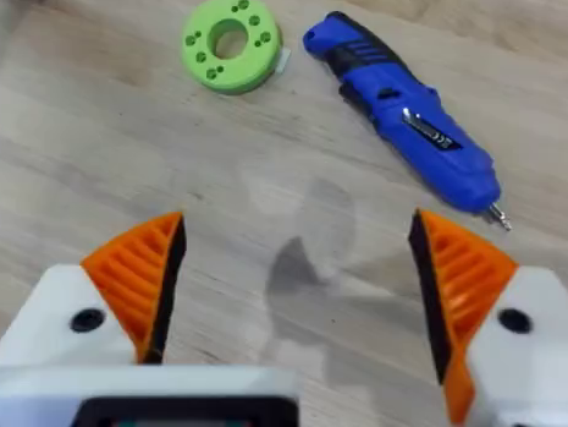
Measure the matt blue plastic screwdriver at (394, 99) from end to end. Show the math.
True size ≈ 20.2 cm
Edges: (320, 23), (496, 204)
Apparent size = √((496 − 320)² + (204 − 23)²) = 252 px
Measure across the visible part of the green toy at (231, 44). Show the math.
True size ≈ 9.0 cm
Edges: (182, 44), (280, 44)
Apparent size = 280 − 182 = 98 px
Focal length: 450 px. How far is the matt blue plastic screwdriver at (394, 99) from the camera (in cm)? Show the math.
Distance from the camera = focal length × true size / apparent size = 450 × 20.2 / 252 = 36.1 cm
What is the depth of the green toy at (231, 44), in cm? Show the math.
Distance from the camera = focal length × true size / apparent size = 450 × 9.0 / 98 = 41.3 cm
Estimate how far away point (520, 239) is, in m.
0.361
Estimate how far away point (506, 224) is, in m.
0.361
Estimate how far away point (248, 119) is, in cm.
40.7
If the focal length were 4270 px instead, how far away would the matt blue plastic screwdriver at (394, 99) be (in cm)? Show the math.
Distance from the camera = focal length × true size / apparent size = 4270 × 20.2 / 252 = 342.3 cm
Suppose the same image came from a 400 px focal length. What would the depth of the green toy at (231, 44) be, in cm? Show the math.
Distance from the camera = focal length × true size / apparent size = 400 × 9.0 / 98 = 36.7 cm
